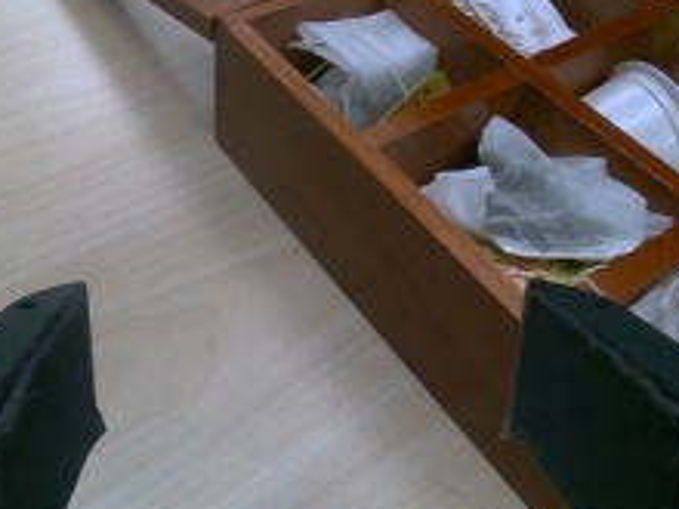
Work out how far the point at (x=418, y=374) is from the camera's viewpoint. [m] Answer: 0.193 m
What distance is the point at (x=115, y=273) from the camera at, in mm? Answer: 199 mm
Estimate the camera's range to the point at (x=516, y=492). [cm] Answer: 17.9 cm
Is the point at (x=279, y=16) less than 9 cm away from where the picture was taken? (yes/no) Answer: no
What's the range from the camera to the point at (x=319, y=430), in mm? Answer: 180 mm
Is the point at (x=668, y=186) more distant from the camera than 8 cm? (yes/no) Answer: yes
